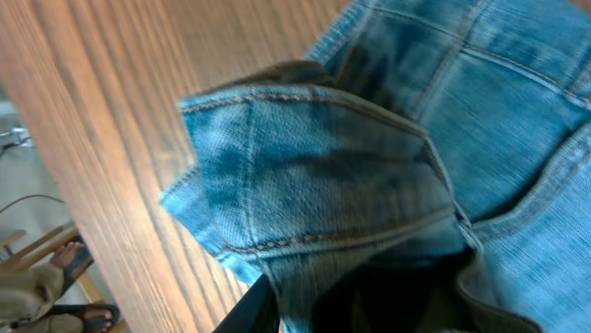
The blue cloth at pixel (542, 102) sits 13.1 centimeters from the camera.
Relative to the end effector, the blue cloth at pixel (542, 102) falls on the right.
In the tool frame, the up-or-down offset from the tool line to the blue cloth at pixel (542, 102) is 4.0 centimeters up.
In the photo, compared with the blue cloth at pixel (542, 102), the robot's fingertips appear lower.
